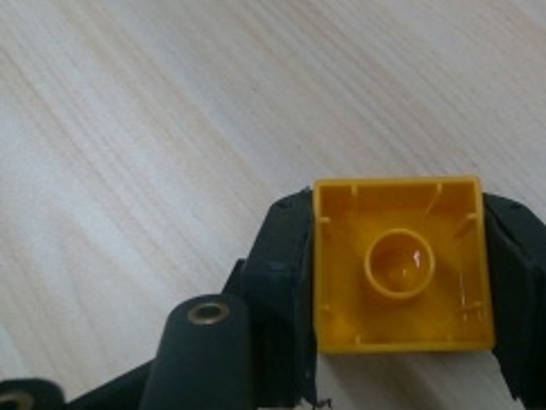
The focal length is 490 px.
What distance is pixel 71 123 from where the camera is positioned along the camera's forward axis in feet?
0.445

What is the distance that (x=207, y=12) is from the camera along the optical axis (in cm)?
13.8

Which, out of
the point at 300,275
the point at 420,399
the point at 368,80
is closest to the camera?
the point at 300,275

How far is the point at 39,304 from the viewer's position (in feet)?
0.407

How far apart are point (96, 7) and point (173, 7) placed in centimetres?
2.2

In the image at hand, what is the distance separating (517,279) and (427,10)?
0.281 feet

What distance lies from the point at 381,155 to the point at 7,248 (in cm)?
9.3

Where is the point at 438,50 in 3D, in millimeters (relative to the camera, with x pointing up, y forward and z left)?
(40, 123, -43)

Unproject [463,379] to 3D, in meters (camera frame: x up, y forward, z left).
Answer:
(-0.038, 0.101, -0.041)

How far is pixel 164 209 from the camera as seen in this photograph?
4.91 inches

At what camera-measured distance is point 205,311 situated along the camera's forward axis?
0.235 feet

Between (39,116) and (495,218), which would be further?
(39,116)

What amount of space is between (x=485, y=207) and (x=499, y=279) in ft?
0.050

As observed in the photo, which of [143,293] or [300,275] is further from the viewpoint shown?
[143,293]

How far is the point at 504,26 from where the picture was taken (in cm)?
12.1

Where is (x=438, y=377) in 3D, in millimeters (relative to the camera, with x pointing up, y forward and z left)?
(-37, 103, -36)

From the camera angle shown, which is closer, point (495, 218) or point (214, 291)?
point (495, 218)

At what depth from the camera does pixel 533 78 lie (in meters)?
0.116

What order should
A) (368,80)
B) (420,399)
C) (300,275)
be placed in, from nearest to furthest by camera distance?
(300,275) → (420,399) → (368,80)

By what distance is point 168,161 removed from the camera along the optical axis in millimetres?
128

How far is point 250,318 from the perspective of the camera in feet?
0.225

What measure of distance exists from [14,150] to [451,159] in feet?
0.362

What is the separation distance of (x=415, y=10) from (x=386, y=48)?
0.56 inches
